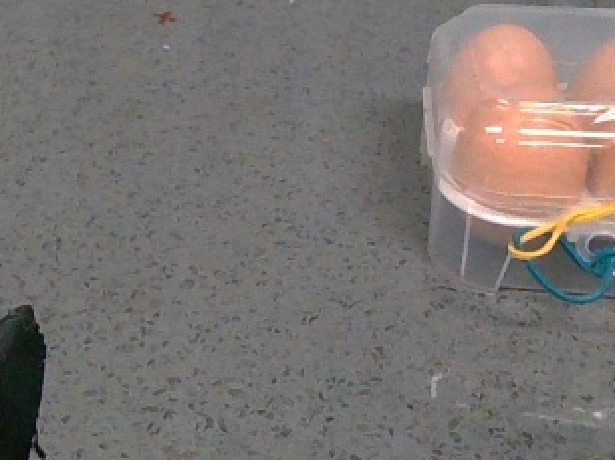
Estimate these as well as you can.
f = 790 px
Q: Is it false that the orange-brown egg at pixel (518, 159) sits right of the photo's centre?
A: No
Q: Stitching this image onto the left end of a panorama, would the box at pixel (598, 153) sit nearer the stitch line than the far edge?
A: Yes
